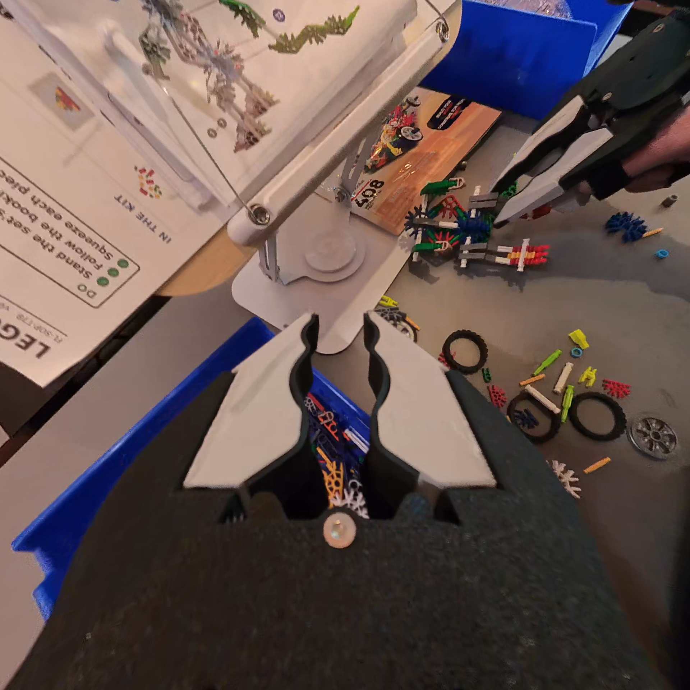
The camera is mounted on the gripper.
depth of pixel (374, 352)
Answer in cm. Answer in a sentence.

Pixel (374, 352) sits 10.3 centimeters from the camera.

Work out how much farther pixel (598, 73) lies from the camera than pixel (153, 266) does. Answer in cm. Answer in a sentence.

In this image, pixel (598, 73) is behind pixel (153, 266) by roughly 8.7 centimeters.

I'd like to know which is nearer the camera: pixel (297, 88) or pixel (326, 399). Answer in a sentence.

Pixel (297, 88) and pixel (326, 399) differ in depth, and the closer of them is pixel (297, 88).

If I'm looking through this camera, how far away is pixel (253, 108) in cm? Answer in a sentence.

The depth of pixel (253, 108) is 15.8 centimeters.

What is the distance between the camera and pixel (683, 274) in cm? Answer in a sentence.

The depth of pixel (683, 274) is 30.9 centimeters.

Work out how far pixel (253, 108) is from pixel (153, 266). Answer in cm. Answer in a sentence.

Measured point to point, pixel (253, 108) and pixel (153, 266) are 10.2 centimeters apart.

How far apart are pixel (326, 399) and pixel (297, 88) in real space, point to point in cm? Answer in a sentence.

Pixel (297, 88) lies at a distance from pixel (326, 399) of about 21.2 centimeters.

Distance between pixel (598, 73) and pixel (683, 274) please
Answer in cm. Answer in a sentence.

Measured in 3D, the distance from pixel (598, 73) to pixel (683, 274) is 22.4 centimeters.

